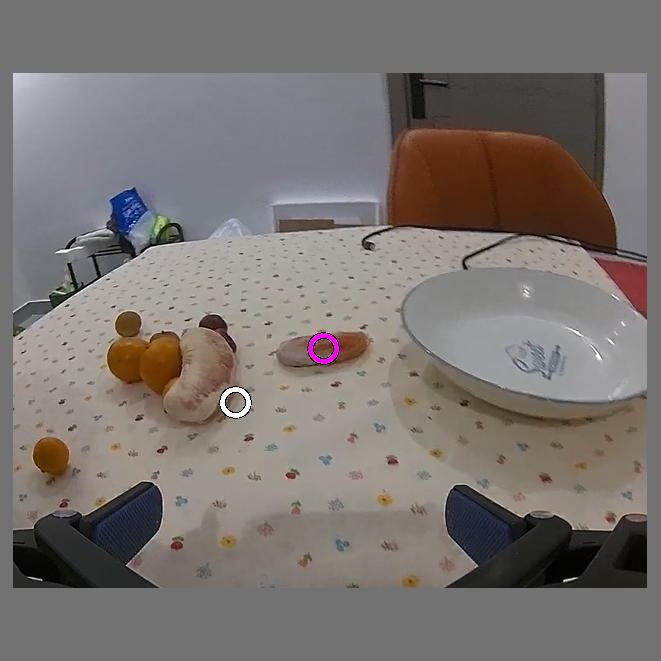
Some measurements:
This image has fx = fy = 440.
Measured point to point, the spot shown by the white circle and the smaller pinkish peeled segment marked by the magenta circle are 7.6 centimeters apart.
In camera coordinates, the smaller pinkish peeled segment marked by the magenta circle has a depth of 32.9 centimeters.
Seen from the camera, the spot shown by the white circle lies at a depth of 30.1 centimeters.
